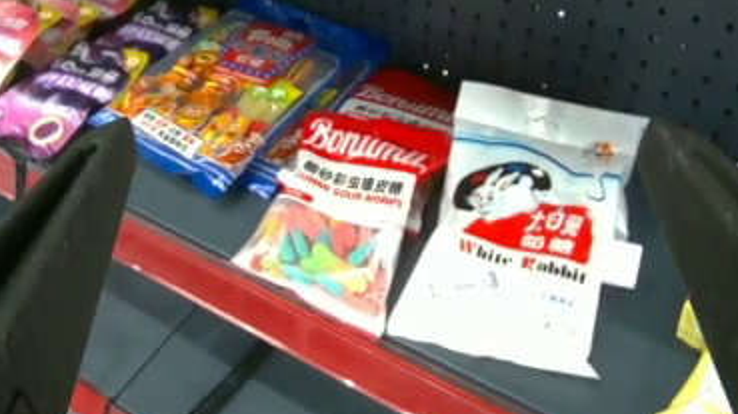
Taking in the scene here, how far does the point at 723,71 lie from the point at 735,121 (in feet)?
0.160

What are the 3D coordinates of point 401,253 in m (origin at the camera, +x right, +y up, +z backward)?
(0.023, -0.034, -0.497)

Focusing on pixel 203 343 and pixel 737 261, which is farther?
pixel 203 343

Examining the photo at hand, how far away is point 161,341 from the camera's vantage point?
0.894m

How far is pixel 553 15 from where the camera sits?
56.1 centimetres

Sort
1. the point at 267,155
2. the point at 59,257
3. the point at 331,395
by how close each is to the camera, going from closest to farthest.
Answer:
the point at 59,257, the point at 267,155, the point at 331,395

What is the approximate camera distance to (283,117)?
574mm

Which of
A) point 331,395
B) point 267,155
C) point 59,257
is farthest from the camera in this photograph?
point 331,395

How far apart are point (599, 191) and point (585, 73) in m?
0.145

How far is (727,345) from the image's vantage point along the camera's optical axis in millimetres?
102

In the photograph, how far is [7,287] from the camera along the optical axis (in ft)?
0.279

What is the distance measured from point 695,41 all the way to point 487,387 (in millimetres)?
316

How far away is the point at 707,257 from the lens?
107 millimetres

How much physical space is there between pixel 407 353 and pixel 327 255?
0.293 ft

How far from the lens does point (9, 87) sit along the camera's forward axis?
2.093 feet

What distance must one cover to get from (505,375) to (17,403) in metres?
0.403

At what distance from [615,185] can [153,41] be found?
0.471 m

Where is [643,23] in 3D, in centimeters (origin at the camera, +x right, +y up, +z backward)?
(22.0, 14.9, -53.2)

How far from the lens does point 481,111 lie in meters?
0.533

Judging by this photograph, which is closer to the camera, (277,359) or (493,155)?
(493,155)

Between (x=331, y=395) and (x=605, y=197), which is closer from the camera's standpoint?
(x=605, y=197)

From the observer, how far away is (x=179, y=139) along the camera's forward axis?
547mm

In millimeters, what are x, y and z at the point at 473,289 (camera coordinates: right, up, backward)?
(71, -56, -465)
